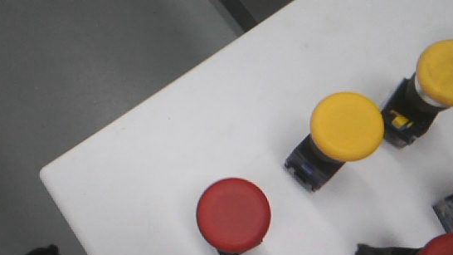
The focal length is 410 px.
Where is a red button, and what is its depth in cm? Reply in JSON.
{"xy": [233, 207], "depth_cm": 20.6}
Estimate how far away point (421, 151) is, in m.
0.290
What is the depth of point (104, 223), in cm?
28.2
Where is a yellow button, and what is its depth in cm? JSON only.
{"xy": [348, 122], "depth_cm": 21.5}
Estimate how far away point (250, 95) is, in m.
0.302
